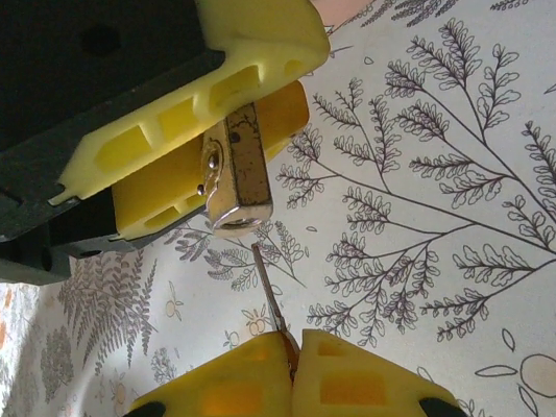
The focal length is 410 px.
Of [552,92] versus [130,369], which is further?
[130,369]

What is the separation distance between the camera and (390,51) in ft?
0.43

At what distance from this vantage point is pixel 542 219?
3.63 inches

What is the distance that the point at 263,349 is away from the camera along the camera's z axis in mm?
83

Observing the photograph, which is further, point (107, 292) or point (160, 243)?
point (107, 292)

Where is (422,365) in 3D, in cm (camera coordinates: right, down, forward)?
(3.9, 4.2, 10.8)

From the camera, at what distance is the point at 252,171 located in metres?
0.09

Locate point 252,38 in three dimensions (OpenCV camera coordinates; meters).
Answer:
(-0.004, -0.029, 0.069)

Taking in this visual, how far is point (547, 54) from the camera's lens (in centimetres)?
9.6

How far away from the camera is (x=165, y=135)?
0.251ft

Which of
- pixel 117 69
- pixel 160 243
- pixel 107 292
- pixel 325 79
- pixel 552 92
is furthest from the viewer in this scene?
pixel 107 292

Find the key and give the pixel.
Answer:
(267, 297)

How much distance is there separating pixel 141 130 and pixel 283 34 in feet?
0.10

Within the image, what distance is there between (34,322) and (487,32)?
0.40m

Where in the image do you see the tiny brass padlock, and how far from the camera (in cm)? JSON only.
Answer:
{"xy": [238, 174], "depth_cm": 8.7}

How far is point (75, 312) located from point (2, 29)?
0.28m

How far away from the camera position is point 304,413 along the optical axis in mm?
60

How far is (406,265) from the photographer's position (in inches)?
4.54

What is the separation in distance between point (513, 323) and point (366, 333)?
0.135 ft
